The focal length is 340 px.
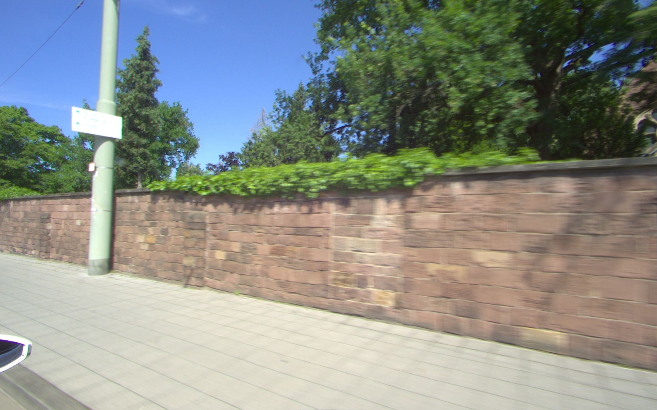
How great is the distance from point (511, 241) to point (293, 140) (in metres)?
12.0

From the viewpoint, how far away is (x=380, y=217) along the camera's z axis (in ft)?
15.0

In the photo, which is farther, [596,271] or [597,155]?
[597,155]

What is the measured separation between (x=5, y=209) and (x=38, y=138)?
3623cm

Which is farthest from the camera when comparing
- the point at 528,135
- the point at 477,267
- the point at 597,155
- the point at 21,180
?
the point at 21,180

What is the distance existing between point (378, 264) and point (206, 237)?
3.62m

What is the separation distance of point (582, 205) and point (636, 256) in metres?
0.62

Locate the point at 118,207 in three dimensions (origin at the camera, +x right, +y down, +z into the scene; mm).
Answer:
(-5159, -90, 8257)

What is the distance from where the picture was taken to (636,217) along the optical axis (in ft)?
10.5

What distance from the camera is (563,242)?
11.4ft

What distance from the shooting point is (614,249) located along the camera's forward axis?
3280mm

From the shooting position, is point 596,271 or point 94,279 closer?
point 596,271

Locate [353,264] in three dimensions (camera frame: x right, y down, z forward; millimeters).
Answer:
(352, 723, 4753)

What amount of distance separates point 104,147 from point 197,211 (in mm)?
3845

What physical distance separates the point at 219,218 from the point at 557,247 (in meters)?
5.28

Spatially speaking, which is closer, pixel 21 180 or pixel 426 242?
pixel 426 242

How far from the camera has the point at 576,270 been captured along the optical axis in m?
3.42

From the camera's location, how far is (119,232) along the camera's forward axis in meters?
8.20

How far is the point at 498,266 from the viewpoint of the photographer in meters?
3.80

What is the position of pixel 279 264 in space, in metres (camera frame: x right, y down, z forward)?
(-0.80, 0.84, 5.46)

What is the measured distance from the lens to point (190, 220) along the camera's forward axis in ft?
22.2

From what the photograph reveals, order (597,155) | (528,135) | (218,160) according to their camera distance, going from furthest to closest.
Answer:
1. (218,160)
2. (597,155)
3. (528,135)

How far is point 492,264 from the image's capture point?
3812mm
